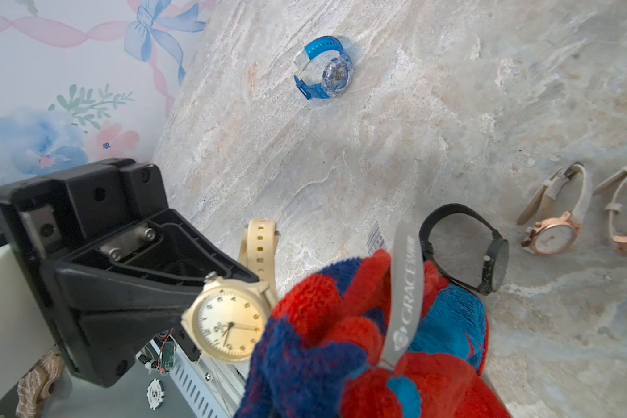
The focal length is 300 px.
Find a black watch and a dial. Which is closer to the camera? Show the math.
Black watch: pixel (495, 259), depth ≈ 22.2 cm
Dial: pixel (227, 326), depth ≈ 11.8 cm
Compare the depths: 11.8 < 22.2
Closer to the camera: dial
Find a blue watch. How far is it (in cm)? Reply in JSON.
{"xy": [328, 71], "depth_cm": 34.6}
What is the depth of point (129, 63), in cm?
57.6
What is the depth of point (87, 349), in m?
0.143
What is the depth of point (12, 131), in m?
0.494
